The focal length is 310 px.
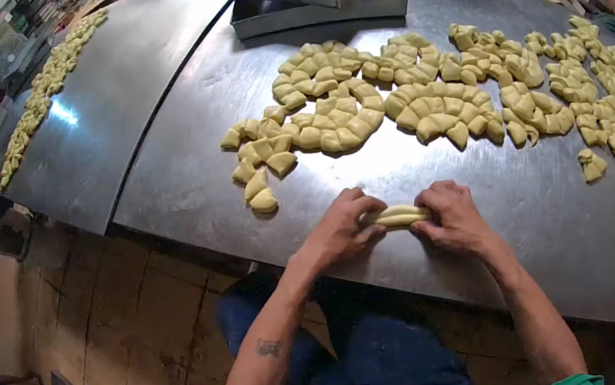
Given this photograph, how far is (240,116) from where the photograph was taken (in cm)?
59.0

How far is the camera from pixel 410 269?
16.94 inches

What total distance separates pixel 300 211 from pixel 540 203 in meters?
0.410

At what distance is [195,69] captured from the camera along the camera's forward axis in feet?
2.202

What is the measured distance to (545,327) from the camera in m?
0.260

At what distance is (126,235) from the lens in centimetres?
136.4

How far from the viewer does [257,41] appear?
675 millimetres

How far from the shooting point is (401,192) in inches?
18.50

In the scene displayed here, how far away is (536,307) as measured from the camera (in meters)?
0.276

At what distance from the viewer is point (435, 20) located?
2.046 ft

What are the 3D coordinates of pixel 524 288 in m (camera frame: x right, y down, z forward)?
(0.258, 0.109, 0.294)

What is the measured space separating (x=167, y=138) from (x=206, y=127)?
0.100 metres

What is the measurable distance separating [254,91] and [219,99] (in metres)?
0.076

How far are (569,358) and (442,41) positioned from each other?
0.657 metres

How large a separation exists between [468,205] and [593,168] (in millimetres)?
334

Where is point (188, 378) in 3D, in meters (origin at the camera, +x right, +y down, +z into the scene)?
(-0.630, 0.850, 1.238)

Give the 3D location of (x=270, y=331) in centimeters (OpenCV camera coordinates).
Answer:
(-4.9, 15.9, 33.9)

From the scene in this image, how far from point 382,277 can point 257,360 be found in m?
0.217
